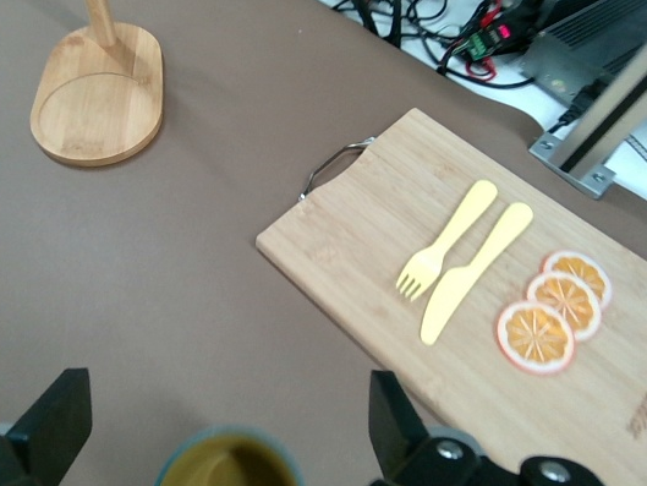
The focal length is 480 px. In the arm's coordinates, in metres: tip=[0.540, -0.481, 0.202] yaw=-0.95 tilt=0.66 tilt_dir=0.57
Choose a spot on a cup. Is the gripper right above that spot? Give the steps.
Cup: pixel (226, 467)
Where the gripper would land: (234, 450)
Gap right in the image ~ -0.004 m
Gap up in the image ~ -0.008 m
Image right, in the arm's axes = (cos(yaw), sin(yaw)) = (cos(-0.95), sin(-0.95)) = (0.582, -0.813)
Image up, in the arm's axes = (-sin(yaw), cos(yaw)) = (0.813, 0.582)
Move = gap right * image right + gap up * image up = -0.004 * (0.582, -0.813) + (-0.008) * (0.813, 0.582) = (-0.009, -0.001) m
New position = tip + move = (0.540, -0.481) + (-0.009, -0.001) = (0.531, -0.482) m
Length of the move = sqrt((-0.009)**2 + (-0.001)**2) = 0.009 m
Lined up (within 0.02 m)? 0.009 < 0.02, so yes
